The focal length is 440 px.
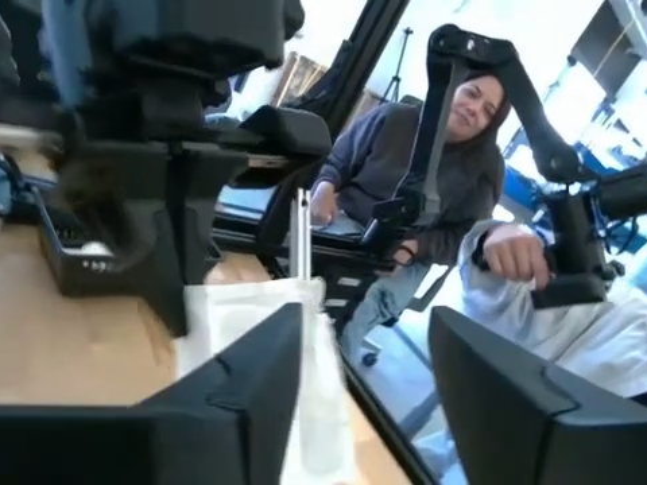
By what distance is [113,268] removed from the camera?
388mm

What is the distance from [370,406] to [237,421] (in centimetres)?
41.3

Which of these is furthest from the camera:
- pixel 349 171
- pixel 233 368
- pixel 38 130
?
pixel 349 171

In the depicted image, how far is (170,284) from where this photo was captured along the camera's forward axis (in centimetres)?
17.7

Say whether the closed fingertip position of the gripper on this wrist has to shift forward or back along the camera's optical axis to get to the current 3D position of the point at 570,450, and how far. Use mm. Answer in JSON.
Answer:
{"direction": "back", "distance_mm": 55}

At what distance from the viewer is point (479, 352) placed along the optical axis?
0.078m

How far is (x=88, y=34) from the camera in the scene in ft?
0.553

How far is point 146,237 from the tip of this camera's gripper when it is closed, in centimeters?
10.6

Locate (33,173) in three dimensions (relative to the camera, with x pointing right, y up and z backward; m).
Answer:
(-0.337, 0.081, -0.504)

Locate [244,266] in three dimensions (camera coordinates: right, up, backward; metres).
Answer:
(-0.103, -0.031, -0.571)

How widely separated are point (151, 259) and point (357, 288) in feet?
1.974

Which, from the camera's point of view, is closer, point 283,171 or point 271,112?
point 271,112

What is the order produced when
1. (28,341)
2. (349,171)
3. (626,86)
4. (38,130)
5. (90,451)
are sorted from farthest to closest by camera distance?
1. (626,86)
2. (349,171)
3. (28,341)
4. (38,130)
5. (90,451)

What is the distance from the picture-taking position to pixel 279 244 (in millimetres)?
620

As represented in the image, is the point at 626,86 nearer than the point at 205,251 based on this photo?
No

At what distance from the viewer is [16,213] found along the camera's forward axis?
420mm

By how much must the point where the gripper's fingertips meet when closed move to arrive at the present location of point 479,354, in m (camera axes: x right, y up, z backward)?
(0.017, 0.000, 0.032)

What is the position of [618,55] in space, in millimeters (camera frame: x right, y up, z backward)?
(2818, 1786, -4138)

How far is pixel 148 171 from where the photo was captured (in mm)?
171

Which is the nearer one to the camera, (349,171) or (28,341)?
(28,341)

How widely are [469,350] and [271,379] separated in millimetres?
37

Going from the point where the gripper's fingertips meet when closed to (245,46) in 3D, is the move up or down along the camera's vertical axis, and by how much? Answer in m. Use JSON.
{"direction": "up", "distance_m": 0.089}

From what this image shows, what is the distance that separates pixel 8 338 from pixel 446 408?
0.339m

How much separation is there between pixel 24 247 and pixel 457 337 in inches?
17.24

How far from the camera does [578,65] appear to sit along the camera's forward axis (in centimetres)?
421.5

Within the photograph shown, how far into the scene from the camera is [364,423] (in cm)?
41.9

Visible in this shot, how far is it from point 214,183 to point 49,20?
93mm
